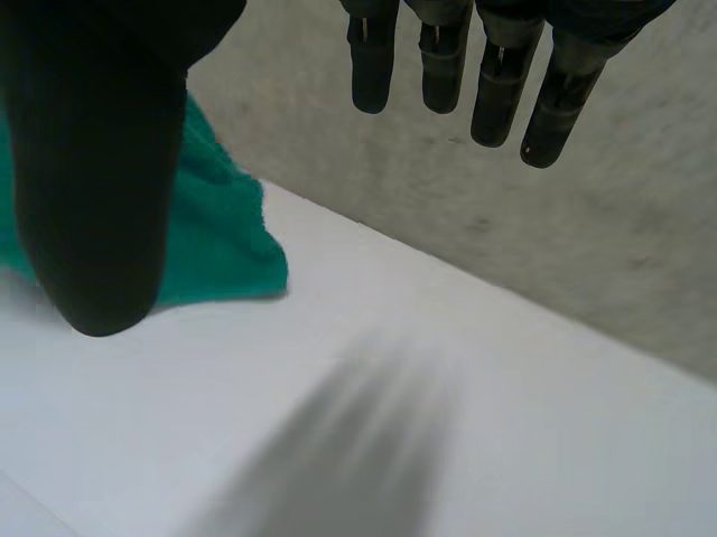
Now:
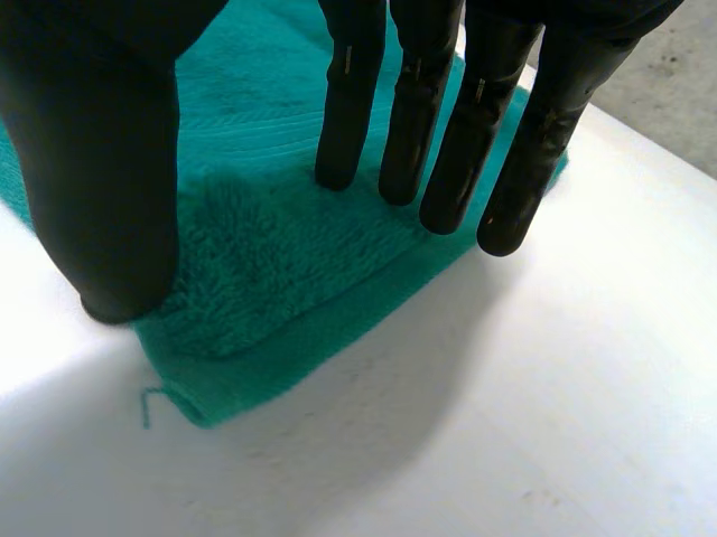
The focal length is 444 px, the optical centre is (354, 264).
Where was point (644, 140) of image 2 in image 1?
[480, 283]
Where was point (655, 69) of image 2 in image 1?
[473, 228]
